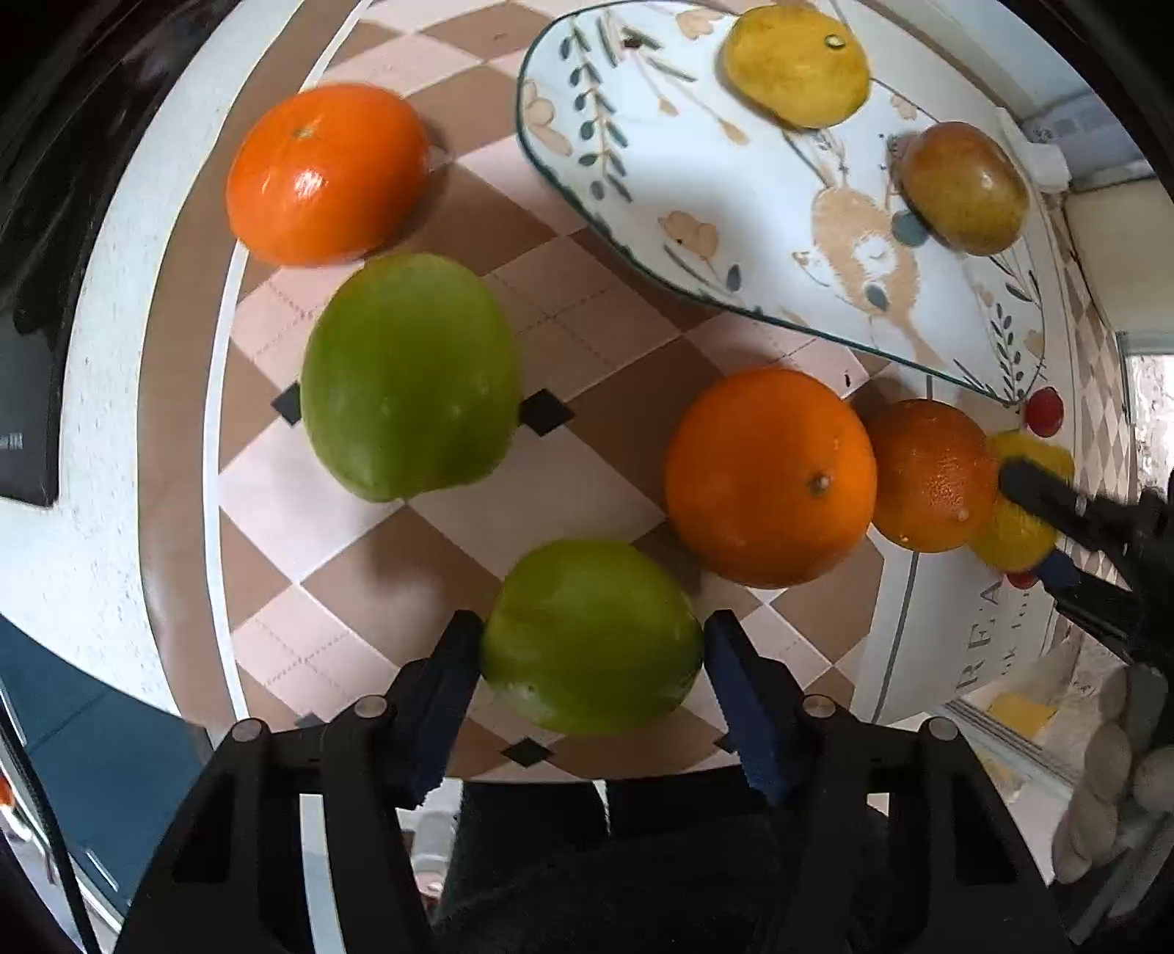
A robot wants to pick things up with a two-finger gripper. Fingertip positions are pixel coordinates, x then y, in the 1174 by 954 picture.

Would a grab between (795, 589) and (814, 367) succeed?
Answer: Yes

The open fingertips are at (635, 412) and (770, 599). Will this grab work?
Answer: Yes

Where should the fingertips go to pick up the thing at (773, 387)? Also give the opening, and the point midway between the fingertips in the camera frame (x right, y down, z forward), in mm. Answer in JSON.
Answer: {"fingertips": [[675, 357], [791, 589]], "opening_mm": 81, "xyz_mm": [44, -5, 127]}

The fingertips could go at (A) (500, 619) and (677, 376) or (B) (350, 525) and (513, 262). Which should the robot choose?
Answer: B

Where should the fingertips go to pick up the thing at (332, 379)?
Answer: [[340, 516], [507, 261]]

